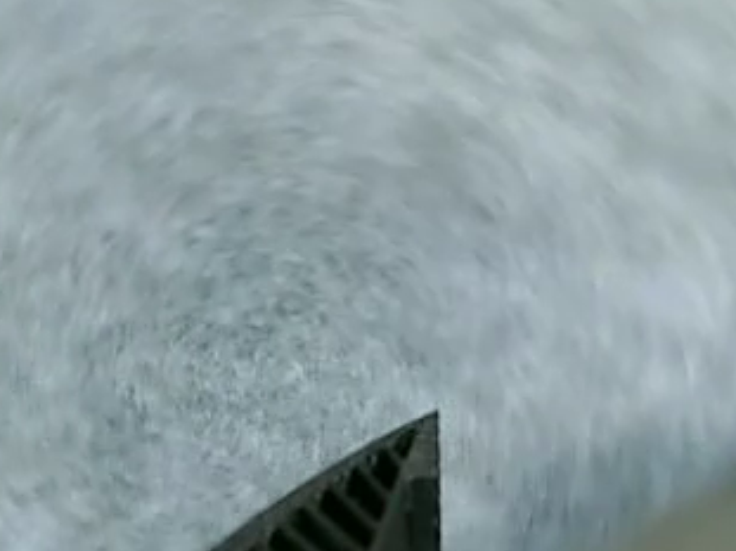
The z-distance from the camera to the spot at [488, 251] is 27 centimeters.
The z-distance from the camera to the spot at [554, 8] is 29 centimeters.
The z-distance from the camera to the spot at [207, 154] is 30 centimeters.
